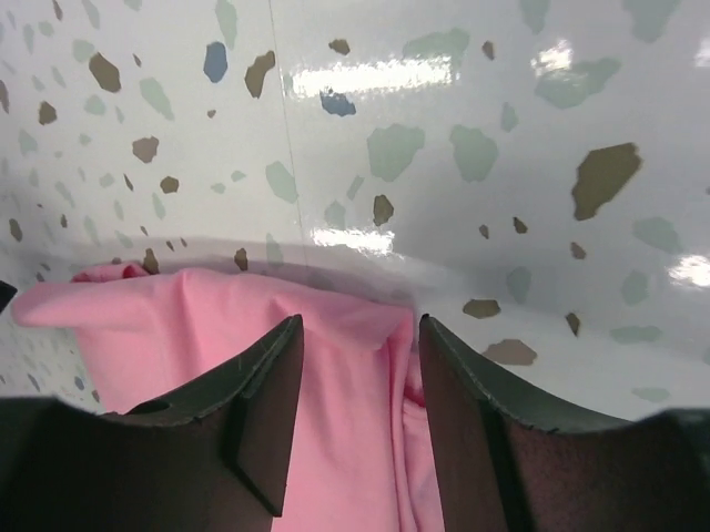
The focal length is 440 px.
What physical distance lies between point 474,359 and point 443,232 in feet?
0.218

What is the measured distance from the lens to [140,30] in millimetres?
185

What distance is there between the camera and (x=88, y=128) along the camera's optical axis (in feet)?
0.740

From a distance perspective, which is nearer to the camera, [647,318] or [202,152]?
[647,318]

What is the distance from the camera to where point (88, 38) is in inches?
7.89

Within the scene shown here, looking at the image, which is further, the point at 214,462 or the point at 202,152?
the point at 202,152

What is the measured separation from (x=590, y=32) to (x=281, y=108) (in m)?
0.107

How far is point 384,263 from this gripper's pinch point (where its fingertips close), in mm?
35

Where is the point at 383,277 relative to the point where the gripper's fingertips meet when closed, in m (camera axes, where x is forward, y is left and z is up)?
(0.028, -0.009, 0.016)

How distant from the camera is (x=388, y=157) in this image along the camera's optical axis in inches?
6.15

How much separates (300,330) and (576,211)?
0.094 metres

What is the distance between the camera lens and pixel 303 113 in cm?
16.5

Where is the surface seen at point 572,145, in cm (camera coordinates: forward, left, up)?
(12.8, -6.2, 3.8)

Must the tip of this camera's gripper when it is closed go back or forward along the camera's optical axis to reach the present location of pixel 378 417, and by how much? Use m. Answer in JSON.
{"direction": "forward", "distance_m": 0.023}

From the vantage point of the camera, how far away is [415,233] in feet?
0.535

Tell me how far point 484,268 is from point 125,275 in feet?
0.668

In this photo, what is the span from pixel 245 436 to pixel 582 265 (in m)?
0.116

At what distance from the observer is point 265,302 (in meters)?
0.175

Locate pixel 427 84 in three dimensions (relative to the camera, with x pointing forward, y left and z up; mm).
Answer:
(140, -21, 61)

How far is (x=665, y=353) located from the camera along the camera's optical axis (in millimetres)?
139

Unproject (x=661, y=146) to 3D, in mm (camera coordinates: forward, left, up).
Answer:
(118, -82, 35)

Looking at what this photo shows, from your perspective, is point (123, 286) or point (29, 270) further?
point (29, 270)

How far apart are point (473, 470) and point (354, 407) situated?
0.103 meters

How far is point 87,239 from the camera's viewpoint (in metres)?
0.268

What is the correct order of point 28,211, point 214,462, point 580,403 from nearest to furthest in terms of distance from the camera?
1. point 214,462
2. point 580,403
3. point 28,211

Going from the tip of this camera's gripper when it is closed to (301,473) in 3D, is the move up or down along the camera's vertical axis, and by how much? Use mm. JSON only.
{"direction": "down", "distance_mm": 74}

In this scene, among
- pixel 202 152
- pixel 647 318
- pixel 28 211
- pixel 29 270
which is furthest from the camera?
pixel 29 270
